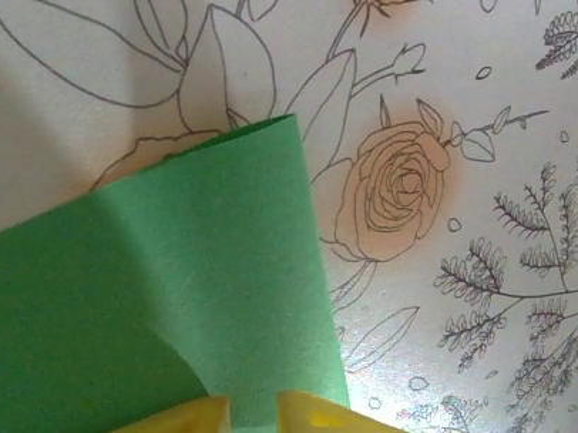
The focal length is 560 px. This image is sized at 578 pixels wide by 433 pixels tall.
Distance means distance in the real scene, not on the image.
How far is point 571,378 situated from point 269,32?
151 millimetres

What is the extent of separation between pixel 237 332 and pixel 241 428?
0.063 ft

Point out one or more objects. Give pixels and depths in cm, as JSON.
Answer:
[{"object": "sheet", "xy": [69, 331], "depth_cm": 7.1}]

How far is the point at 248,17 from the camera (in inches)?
2.91

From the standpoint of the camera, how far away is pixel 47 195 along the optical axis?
0.07 metres

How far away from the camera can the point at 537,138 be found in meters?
0.12

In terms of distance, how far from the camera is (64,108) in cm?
6.3

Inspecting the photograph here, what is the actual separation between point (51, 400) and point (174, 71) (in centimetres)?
4.7

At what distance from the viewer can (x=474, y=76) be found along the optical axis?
105 mm

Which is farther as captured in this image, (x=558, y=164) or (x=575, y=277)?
(x=575, y=277)

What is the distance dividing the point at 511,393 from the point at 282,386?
0.09 meters

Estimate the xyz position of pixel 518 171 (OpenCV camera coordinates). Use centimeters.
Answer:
(4.9, -1.0, 12.4)

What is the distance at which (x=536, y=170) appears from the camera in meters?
0.13

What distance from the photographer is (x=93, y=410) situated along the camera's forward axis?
76mm

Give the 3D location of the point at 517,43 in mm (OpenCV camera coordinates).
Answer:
(44, -33, 110)

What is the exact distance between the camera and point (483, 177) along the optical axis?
0.12 meters

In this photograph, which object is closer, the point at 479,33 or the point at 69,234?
the point at 69,234

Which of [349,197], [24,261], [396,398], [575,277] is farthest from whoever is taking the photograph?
[575,277]
